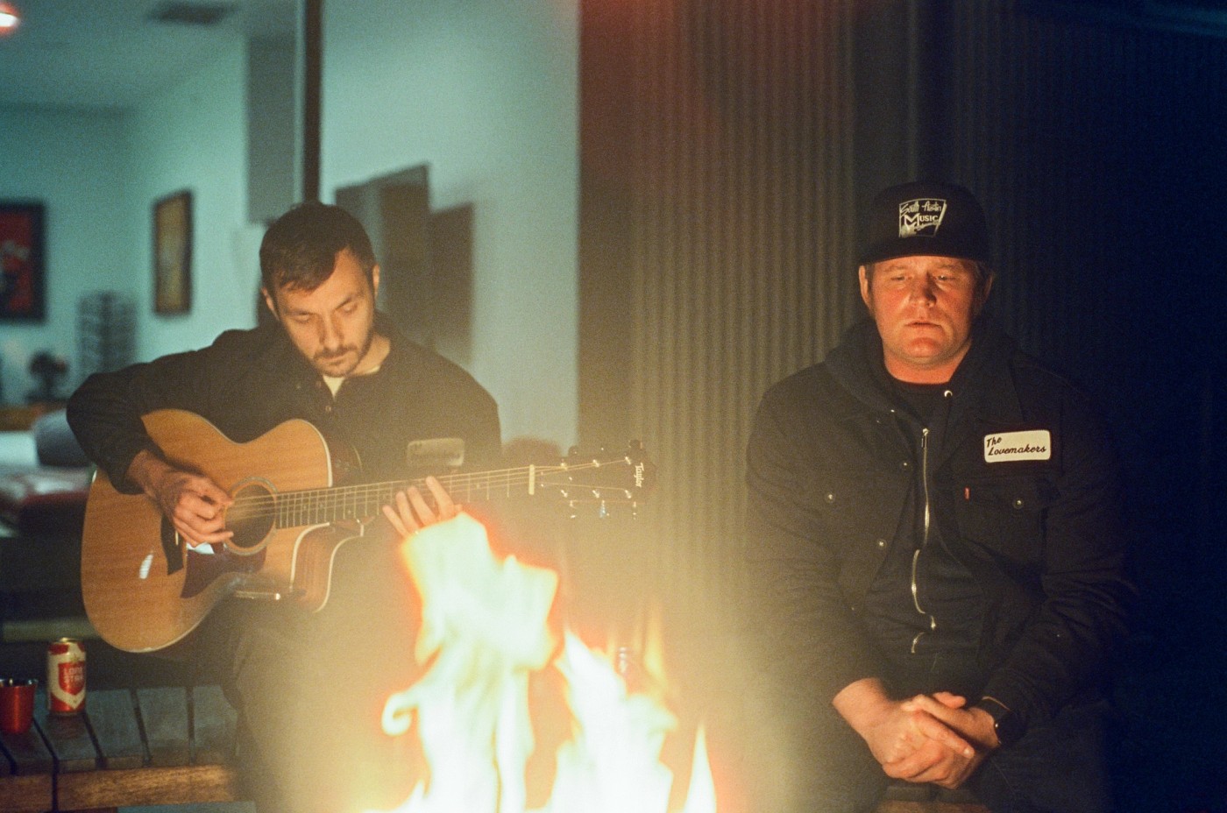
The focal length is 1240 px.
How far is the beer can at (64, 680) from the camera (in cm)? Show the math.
Opposite edges: (65, 637), (65, 714)
Actual span ≈ 18.2 cm
Span in pixels = 714 − 637 = 77 px
Depth = focal length × actual span / span in pixels = 1240 × 18.2 / 77 = 293.1 cm
